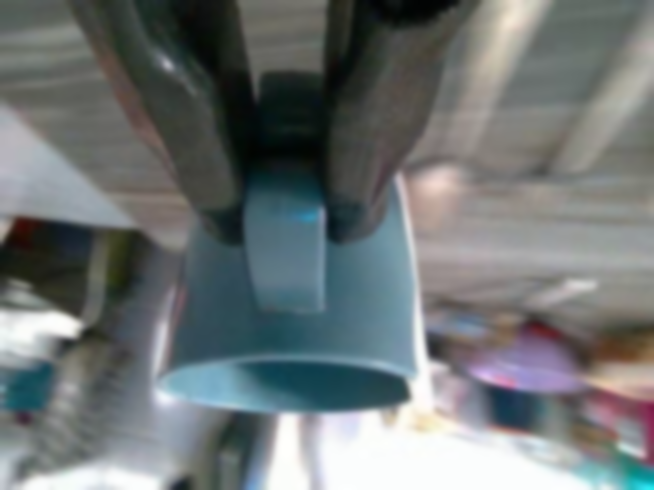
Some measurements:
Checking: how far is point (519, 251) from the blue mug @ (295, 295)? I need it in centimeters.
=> 32 cm
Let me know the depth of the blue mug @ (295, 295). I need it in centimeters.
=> 9 cm
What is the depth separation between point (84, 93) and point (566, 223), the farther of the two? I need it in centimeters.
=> 5 cm
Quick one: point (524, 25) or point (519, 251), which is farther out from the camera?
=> Point (519, 251)
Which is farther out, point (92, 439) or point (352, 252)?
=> Point (92, 439)
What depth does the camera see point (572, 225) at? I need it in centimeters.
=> 30 cm
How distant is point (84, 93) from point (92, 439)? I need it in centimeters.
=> 60 cm
